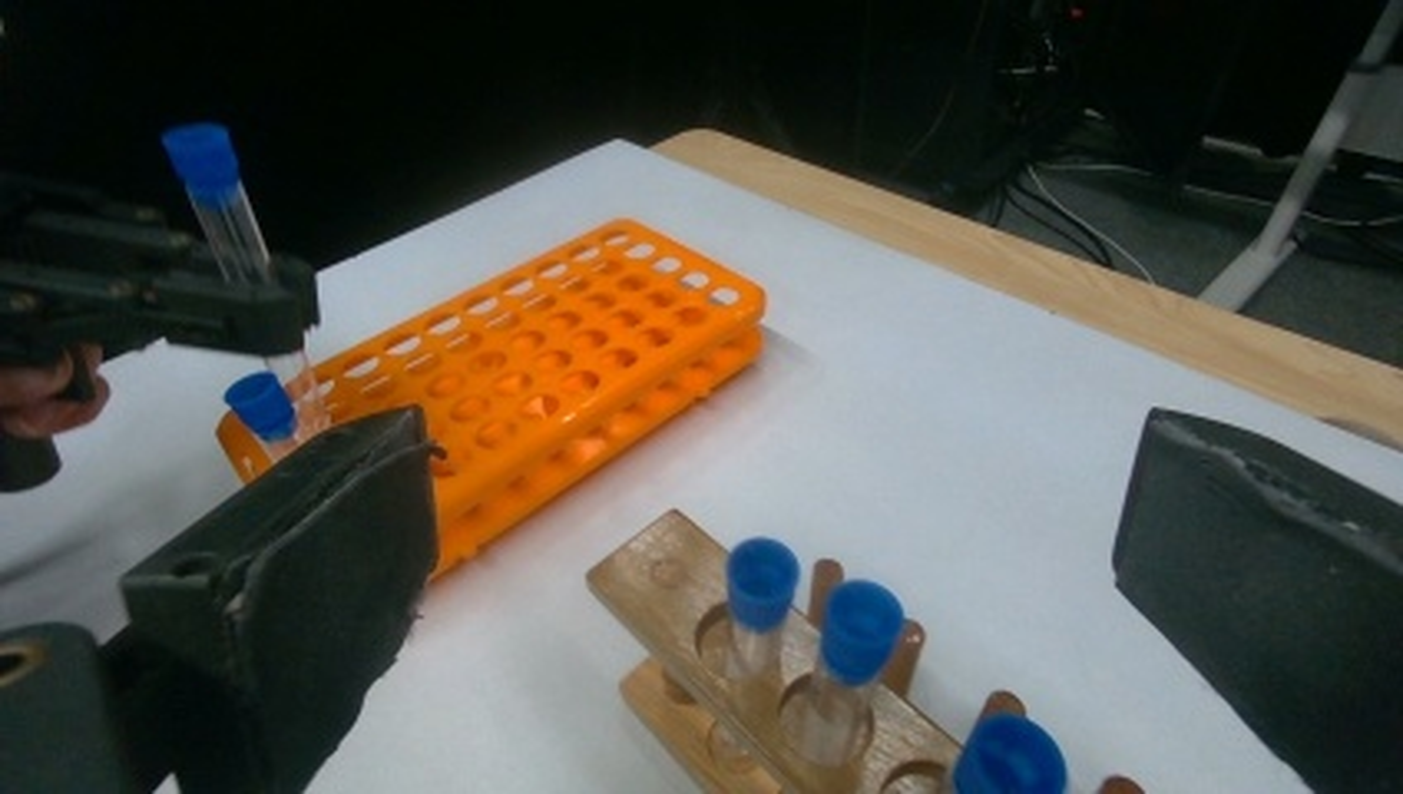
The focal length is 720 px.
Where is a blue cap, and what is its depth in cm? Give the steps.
Location: (1010, 762)
Endpoints: (961, 754), (1060, 754)
Span in the image = 1060 − 961 = 99 px
Actual span ≈ 1.7 cm
Distance from the camera = focal length × actual span / span in the image = 720 × 1.7 / 99 = 12.4 cm
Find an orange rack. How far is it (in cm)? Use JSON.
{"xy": [554, 362], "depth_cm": 34.4}
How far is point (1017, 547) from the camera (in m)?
0.302
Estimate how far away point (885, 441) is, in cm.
35.2
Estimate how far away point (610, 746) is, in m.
0.255
